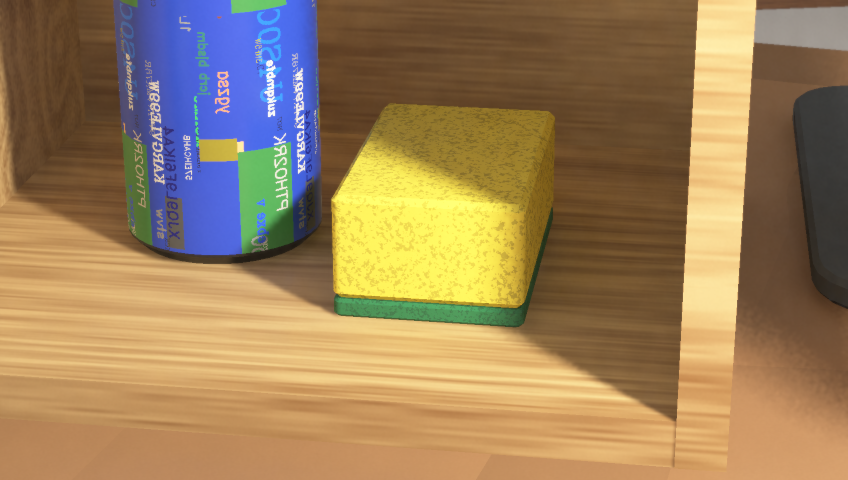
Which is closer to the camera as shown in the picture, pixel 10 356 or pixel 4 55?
pixel 10 356

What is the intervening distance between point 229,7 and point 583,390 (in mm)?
164

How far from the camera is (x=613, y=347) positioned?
1.908 feet

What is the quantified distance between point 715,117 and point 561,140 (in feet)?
0.808

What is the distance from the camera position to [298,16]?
621 millimetres

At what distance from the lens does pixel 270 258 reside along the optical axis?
646mm

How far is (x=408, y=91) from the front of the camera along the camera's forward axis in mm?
750

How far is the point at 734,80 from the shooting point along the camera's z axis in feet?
1.633

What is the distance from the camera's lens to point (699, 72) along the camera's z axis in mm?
499

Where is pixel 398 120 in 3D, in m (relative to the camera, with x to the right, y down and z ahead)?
(-0.009, -0.040, 0.652)

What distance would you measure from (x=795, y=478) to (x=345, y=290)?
0.149m

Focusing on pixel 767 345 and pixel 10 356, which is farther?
pixel 767 345

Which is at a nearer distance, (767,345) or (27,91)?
(767,345)

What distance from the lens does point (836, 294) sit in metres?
0.641

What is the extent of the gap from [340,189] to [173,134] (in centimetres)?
6.5

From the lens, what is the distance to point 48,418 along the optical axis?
0.570 metres

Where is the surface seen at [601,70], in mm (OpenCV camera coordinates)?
(67, -64, 735)
